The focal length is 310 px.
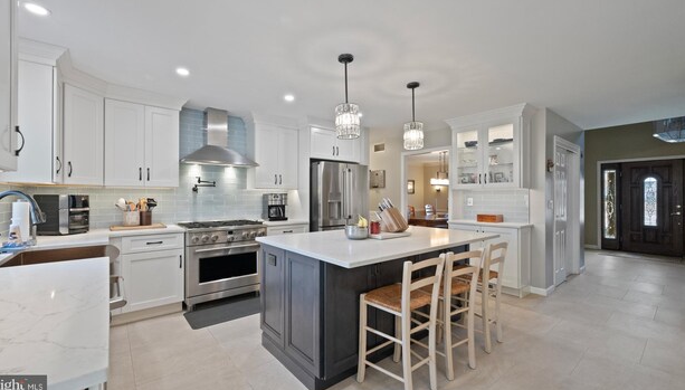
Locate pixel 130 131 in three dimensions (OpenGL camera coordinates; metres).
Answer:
(-2.32, 0.70, -3.36)

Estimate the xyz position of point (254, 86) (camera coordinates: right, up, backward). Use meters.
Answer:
(-0.93, 1.14, -3.25)

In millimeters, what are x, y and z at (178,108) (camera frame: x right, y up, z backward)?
(-1957, 1026, -3666)

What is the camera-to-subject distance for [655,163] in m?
6.48

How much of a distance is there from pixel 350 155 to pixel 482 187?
2.00m

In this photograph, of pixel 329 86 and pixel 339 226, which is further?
pixel 339 226

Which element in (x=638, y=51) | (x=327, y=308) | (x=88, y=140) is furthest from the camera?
(x=88, y=140)

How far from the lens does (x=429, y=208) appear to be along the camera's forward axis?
27.2 feet

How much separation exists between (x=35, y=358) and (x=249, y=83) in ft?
9.50

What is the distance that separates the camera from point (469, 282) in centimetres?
256

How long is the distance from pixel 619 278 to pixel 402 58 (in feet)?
16.4

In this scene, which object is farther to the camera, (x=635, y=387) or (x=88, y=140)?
(x=88, y=140)

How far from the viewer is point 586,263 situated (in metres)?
5.92

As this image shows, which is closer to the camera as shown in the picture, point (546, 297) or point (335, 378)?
point (335, 378)

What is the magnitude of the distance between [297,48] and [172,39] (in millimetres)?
918

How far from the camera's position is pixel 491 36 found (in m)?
2.27

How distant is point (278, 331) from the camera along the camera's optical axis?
2453 millimetres

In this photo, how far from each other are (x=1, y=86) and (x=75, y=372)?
1.19m

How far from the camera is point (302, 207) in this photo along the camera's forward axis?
464 centimetres

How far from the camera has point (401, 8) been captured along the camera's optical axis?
1.93 meters

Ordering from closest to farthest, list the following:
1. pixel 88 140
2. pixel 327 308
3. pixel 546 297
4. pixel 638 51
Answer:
pixel 327 308 < pixel 638 51 < pixel 88 140 < pixel 546 297

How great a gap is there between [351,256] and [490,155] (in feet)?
10.9

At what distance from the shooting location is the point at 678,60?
2697 mm
